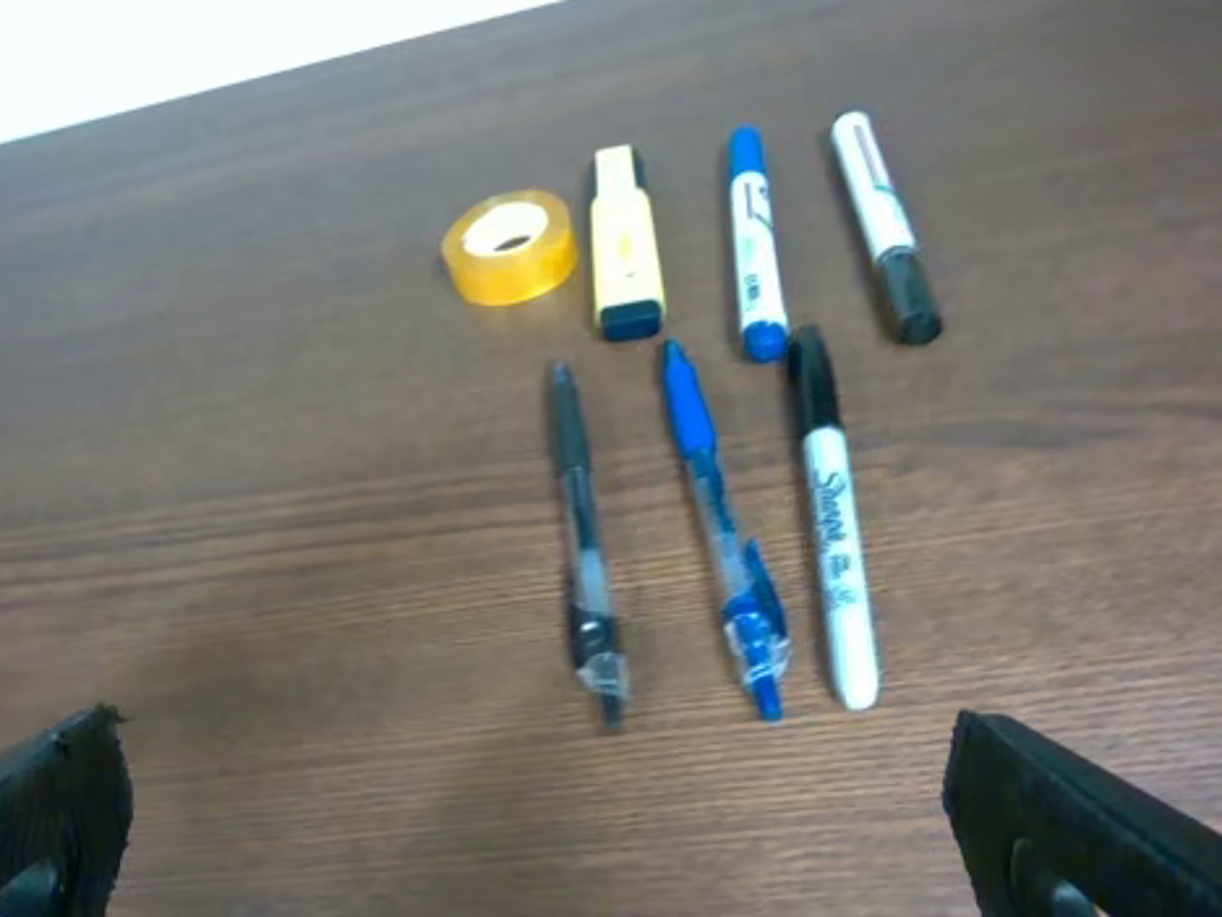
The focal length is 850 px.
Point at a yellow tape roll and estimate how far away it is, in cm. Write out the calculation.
Position in the image: (510, 241)
Opposite edges: (447, 264), (574, 232)
Apparent span = sqrt((574 - 447)**2 + (264 - 232)**2) = 131 px
True span ~ 5.4 cm
Depth = focal length * true span / apparent span = 850 * 5.4 / 131 = 35.0 cm
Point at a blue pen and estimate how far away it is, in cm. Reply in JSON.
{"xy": [753, 617], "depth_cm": 22.9}
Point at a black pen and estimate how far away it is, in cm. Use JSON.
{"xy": [596, 651], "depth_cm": 23.3}
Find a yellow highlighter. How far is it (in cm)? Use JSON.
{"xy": [620, 212], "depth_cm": 35.6}
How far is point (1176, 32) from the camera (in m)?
0.38
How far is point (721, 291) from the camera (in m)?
0.33
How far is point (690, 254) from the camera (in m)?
0.35
